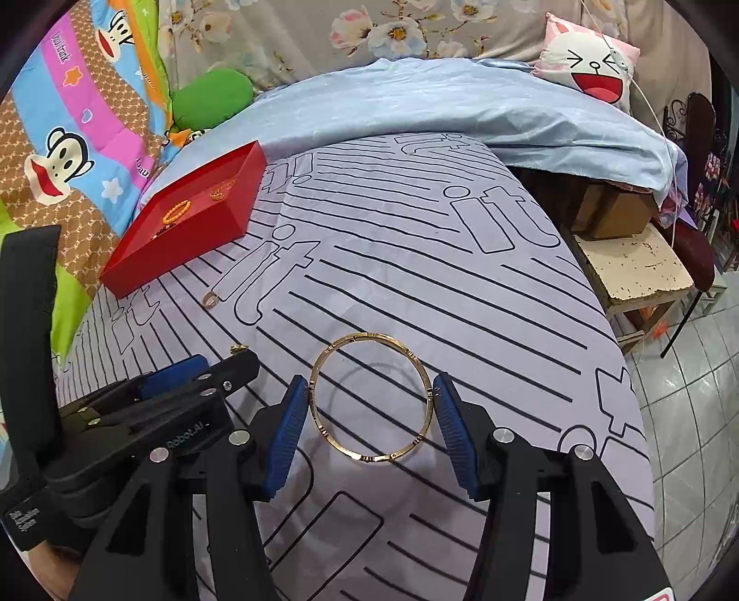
The image puts the green cushion @ (213, 104) at a depth of 74 cm.
The spot at (143, 428) lies at roughly 7 cm from the camera.
Of the spot at (569, 338) and the light blue blanket @ (416, 107), the more distant from the viewpoint is the light blue blanket @ (416, 107).
From the viewpoint, the spot at (465, 288) is farther than the spot at (581, 351) by approximately 5 cm.
The spot at (554, 349) has a depth from the camera of 15 cm.
